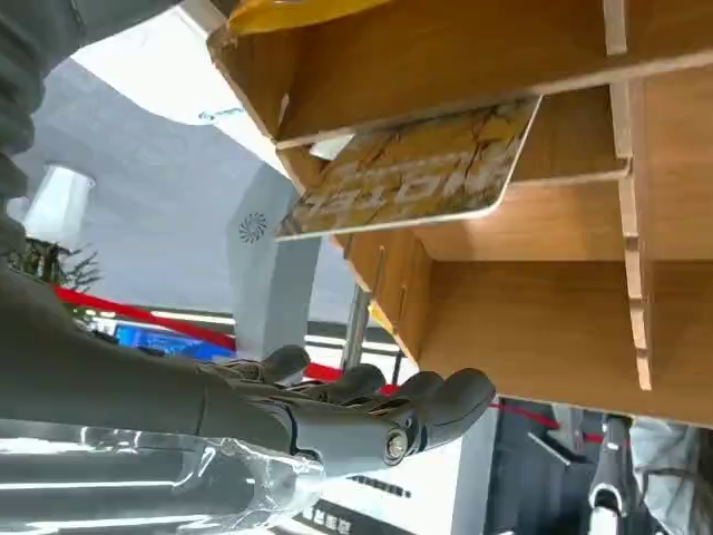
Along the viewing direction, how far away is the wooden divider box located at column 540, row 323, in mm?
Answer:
205 millimeters.
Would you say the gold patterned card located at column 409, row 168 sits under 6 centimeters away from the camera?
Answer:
No.
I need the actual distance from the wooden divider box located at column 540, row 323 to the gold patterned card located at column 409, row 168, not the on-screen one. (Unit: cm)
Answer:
12.5 centimeters.
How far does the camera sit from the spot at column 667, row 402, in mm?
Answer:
172 millimeters.
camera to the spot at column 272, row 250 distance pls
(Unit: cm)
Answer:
124.9 centimeters.
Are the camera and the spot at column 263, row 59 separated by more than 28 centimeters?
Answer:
No.
